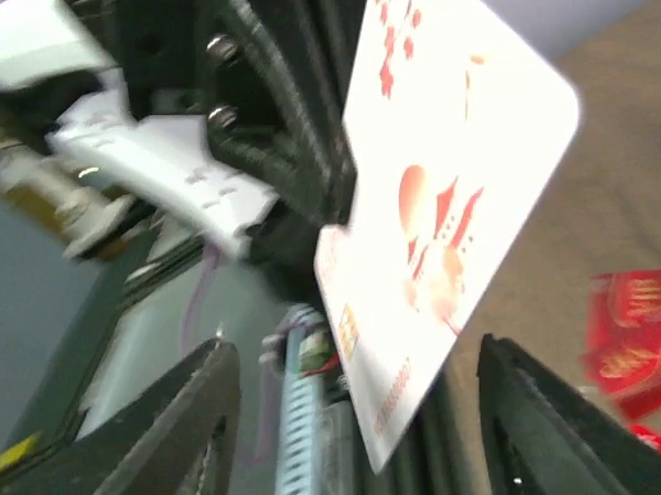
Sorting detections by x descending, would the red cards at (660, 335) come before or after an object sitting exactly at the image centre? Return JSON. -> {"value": "before"}
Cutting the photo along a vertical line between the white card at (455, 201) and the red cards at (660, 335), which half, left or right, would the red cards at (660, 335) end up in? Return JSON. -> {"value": "right"}
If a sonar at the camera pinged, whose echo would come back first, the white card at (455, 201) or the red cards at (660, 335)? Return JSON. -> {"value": "the white card"}
